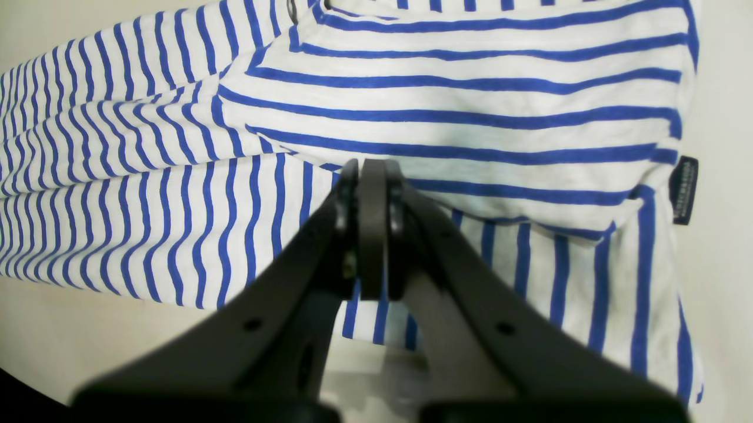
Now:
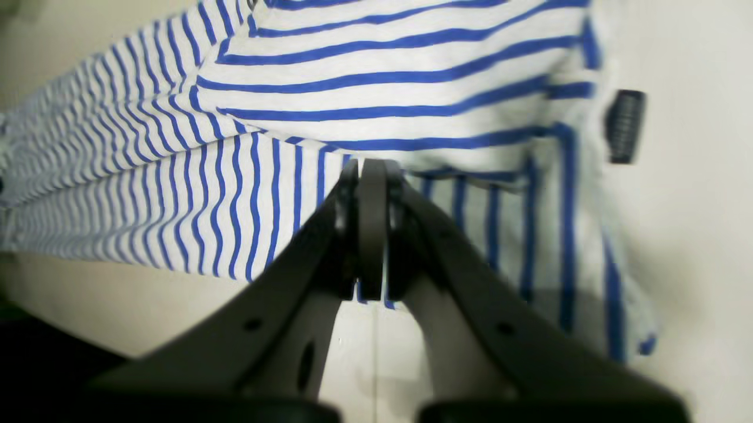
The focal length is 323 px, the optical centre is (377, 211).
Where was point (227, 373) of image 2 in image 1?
on the gripper
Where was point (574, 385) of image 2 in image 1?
on the gripper
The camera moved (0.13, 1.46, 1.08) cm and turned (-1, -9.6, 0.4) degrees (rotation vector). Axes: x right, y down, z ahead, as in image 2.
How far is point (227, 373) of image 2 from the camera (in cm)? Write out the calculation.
In image 1: it moves with the camera, so can't triangulate
Depth by eye ≈ 4.8 cm
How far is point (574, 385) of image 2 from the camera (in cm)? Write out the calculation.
In image 1: it moves with the camera, so can't triangulate
Depth by eye ≈ 4.8 cm
